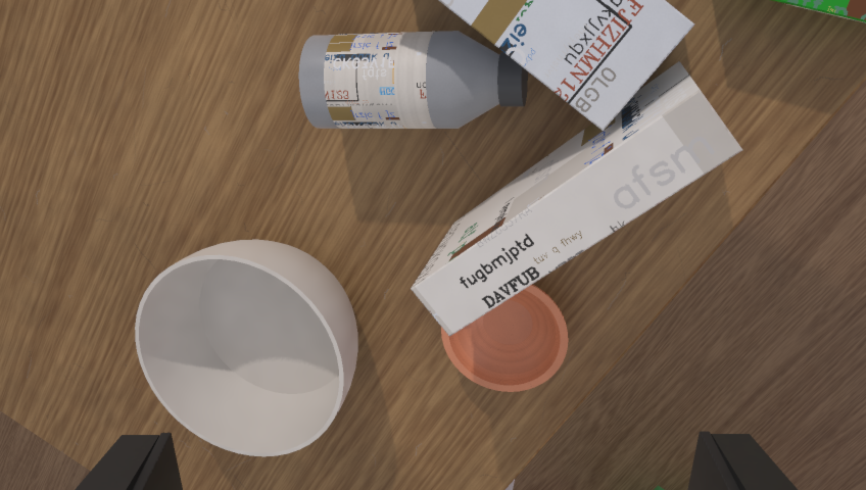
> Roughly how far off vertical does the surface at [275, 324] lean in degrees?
90
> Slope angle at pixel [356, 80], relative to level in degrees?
9
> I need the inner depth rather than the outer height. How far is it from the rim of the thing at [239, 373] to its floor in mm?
58
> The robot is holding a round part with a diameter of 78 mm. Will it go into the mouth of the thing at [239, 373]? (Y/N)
Y
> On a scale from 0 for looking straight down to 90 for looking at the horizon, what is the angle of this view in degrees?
25
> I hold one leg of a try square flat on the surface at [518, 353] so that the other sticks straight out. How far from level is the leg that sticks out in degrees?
58
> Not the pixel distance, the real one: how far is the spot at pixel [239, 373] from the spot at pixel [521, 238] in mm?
300
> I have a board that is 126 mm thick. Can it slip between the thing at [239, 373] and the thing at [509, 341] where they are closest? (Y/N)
N
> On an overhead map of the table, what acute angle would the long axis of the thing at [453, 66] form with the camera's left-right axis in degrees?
3
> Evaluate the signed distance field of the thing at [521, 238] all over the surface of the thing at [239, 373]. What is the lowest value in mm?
85
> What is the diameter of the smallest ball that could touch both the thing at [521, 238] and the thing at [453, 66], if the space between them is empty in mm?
34
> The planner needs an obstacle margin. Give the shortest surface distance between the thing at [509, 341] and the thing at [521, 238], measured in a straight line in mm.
4
